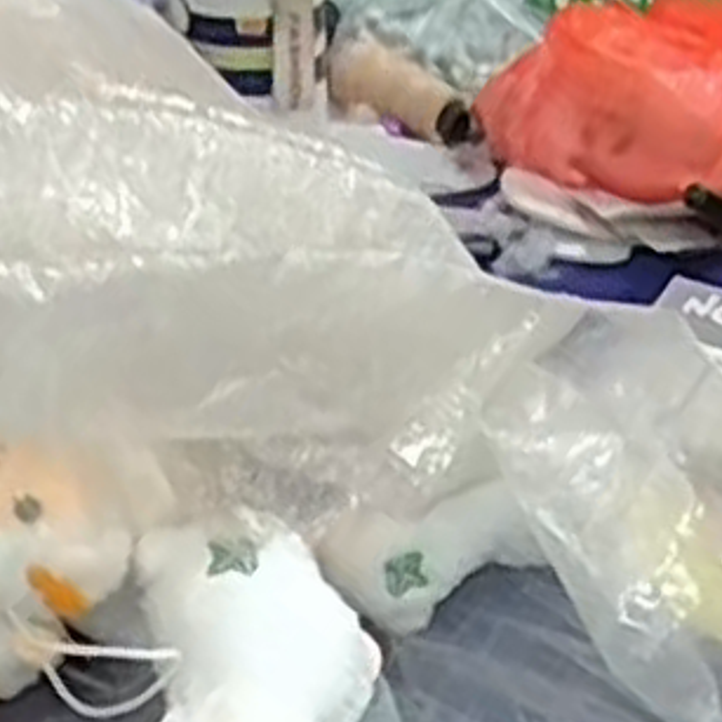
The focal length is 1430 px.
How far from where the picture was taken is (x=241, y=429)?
17.16 inches

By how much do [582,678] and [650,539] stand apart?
61 mm

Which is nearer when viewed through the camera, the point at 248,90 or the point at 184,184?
the point at 184,184

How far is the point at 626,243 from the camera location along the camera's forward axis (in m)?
0.825

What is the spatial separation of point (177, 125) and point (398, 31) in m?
0.635

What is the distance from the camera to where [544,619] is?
542 mm

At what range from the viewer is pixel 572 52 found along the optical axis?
83.1 centimetres

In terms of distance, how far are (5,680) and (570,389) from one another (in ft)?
0.752

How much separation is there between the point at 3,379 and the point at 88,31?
227 millimetres

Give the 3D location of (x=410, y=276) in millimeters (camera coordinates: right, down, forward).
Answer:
(16, -27, 471)

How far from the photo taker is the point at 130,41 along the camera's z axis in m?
0.565

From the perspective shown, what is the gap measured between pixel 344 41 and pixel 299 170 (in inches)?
23.20

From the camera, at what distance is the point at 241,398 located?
430 millimetres

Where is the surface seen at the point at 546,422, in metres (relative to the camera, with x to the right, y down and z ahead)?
(0.067, 0.022, 0.514)

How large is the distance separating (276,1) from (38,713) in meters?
0.510

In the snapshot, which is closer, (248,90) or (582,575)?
(582,575)

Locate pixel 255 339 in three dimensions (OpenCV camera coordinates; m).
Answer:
(-0.030, -0.006, 0.422)

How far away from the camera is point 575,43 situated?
0.829 metres

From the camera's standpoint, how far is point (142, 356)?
1.299ft

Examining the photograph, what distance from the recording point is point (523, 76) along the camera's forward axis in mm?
919
